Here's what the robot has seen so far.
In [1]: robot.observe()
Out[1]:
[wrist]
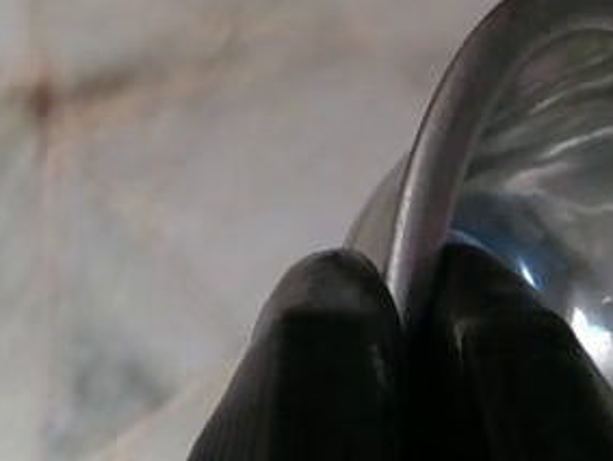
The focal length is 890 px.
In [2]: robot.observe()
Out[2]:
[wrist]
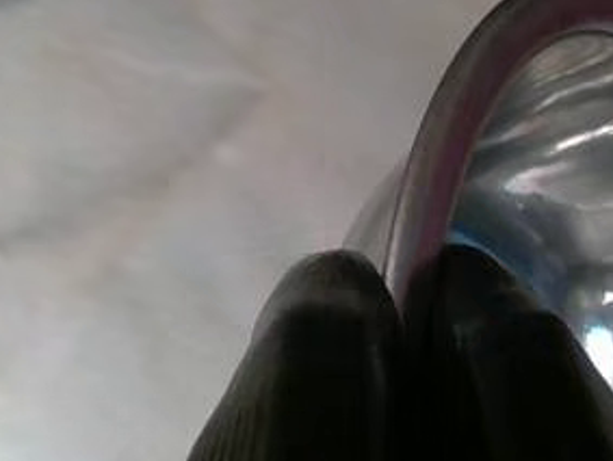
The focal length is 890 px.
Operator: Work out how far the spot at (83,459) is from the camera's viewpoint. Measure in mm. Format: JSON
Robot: {"answer_mm": 682}
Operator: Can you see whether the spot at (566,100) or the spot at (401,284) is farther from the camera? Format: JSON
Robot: {"answer": "spot at (566,100)"}
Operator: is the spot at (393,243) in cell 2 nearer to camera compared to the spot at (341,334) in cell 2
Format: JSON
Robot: {"answer": false}
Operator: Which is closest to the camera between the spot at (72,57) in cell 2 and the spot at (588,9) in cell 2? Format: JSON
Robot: {"answer": "spot at (588,9) in cell 2"}
